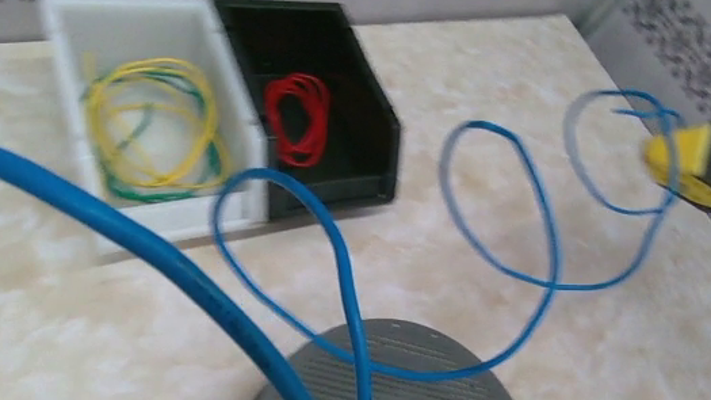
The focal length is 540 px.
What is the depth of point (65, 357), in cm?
34.8
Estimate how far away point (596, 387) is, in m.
0.493
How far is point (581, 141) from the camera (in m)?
0.651
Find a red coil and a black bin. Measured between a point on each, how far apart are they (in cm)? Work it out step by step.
Red coil: pixel (301, 153), depth ≈ 47.5 cm
Black bin: pixel (281, 38), depth ≈ 47.6 cm
Difference across the image ≈ 10.6 cm
Depth difference = 47.6 - 47.5 = 0.1 cm
Total distance = sqrt(difference across the image^2 + depth difference^2) = sqrt(10.6^2 + 0.1^2) = 10.6 cm
